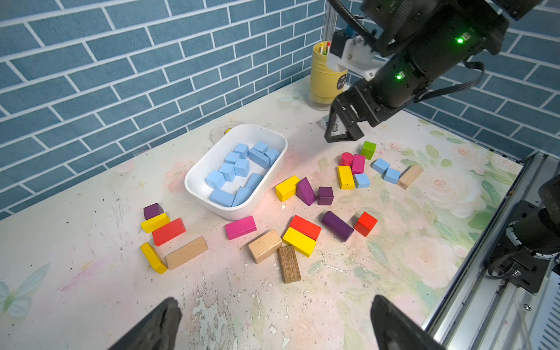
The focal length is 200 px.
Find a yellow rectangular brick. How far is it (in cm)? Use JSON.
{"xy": [294, 238], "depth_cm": 37.7}
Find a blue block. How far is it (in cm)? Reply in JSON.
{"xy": [220, 197], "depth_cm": 43.2}
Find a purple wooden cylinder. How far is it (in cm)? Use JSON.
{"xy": [343, 230], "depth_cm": 37.3}
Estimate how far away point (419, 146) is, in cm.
54.0
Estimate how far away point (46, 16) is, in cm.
35.1
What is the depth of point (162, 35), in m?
0.467
